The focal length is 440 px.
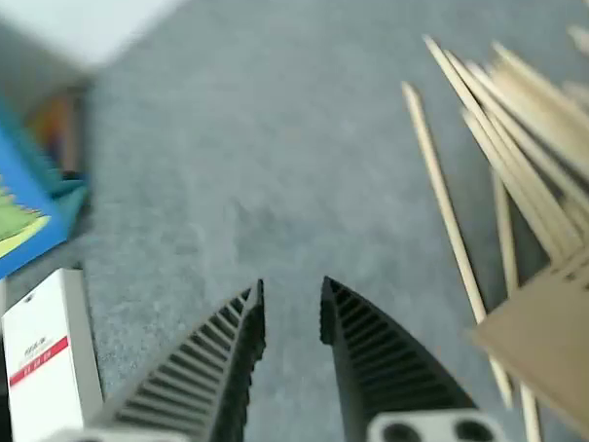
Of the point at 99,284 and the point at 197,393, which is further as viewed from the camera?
the point at 99,284

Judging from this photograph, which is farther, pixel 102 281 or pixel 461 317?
pixel 102 281

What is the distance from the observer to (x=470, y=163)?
0.806ft

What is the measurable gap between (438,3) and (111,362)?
0.368 meters

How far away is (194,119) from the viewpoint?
37.9 cm

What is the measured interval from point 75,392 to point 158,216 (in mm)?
156

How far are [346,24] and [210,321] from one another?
268mm

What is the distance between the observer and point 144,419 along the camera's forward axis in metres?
0.080

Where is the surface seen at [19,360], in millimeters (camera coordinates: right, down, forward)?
(-253, 129, 408)

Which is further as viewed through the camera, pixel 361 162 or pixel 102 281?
pixel 102 281

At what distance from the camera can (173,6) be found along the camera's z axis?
436mm

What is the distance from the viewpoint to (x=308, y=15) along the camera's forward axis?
0.335m

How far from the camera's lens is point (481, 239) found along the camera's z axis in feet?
0.769

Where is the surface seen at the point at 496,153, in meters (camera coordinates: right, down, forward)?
(0.110, -0.037, 0.239)

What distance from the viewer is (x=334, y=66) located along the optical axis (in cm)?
31.1

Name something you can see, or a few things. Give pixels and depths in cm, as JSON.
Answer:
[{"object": "white box", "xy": [43, 348], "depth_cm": 39.0}]

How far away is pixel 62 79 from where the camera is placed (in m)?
0.489

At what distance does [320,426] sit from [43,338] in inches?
10.70
